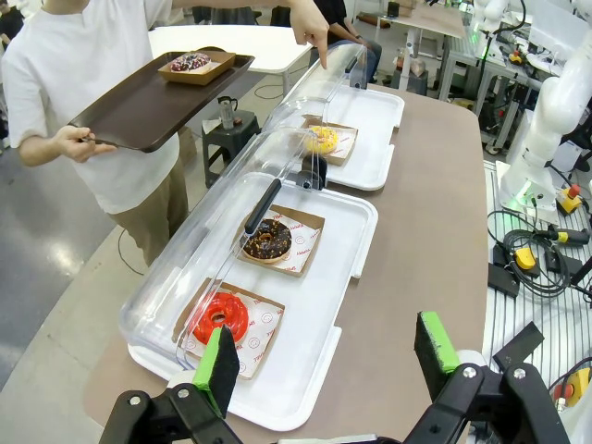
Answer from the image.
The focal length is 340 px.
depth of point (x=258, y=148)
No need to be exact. Relative to the camera, point (x=258, y=148) sits at a depth of 54 cm.
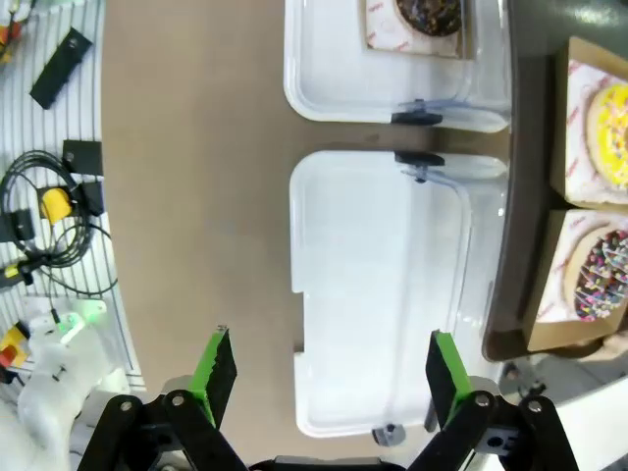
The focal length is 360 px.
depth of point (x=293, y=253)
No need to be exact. Relative to the camera, point (x=293, y=253) sits at a depth of 44 cm.
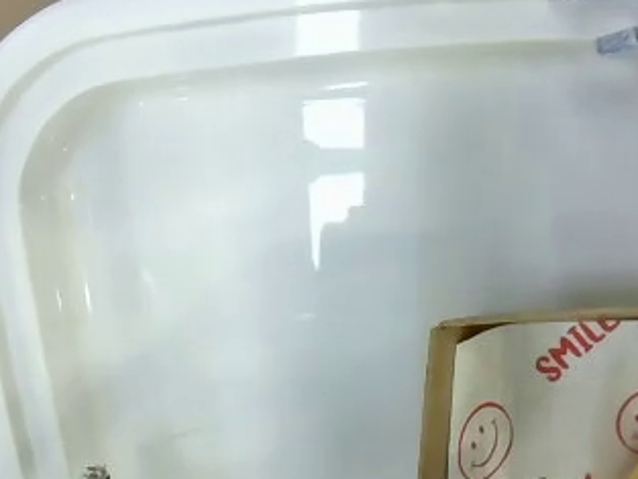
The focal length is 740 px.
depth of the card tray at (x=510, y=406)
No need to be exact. Relative to the camera, the card tray at (x=510, y=406) sits at a depth of 16 cm.
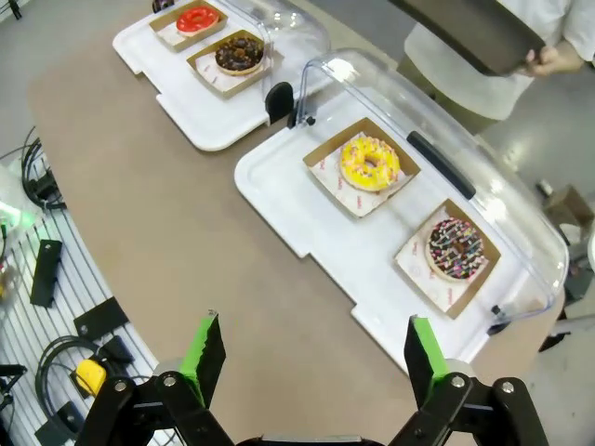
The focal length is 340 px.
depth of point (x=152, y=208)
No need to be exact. Relative to the camera, point (x=152, y=208) sits at a depth of 50 cm.
